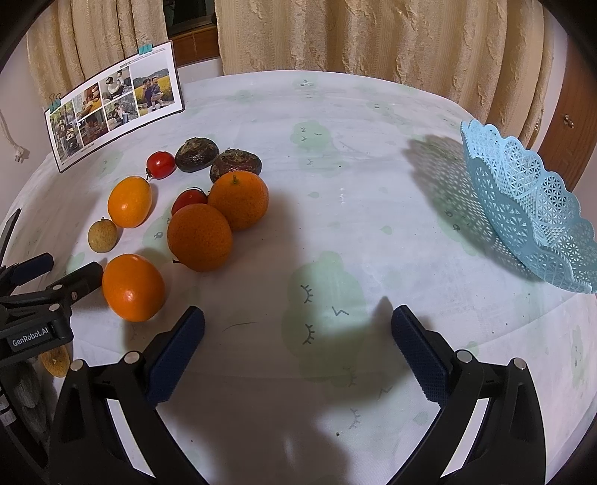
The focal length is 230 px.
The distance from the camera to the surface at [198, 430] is 3.0 inches.
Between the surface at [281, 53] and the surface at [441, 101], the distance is 16.6 inches.
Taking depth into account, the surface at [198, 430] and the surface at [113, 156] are 13.8 inches apart.
